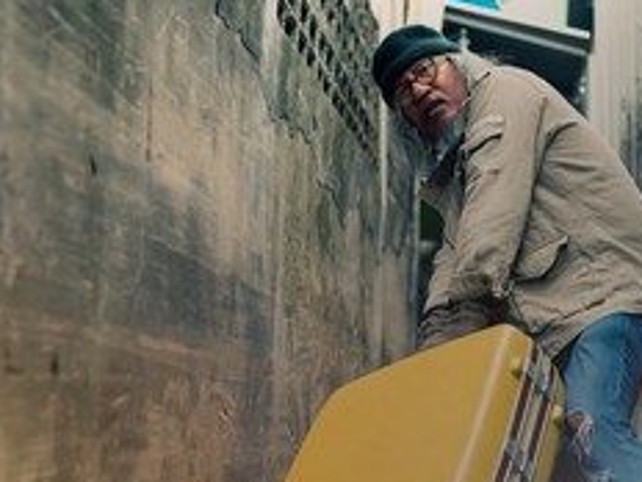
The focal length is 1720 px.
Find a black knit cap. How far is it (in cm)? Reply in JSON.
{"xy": [408, 54], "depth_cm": 361.9}
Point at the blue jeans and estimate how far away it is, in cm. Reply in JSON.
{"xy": [615, 439], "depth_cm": 329.0}
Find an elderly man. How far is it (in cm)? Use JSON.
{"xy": [546, 259], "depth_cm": 348.3}
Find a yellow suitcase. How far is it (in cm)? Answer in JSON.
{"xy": [427, 458], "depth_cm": 283.4}
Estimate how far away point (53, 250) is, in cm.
266.9
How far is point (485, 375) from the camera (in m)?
2.932
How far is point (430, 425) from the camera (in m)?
2.899
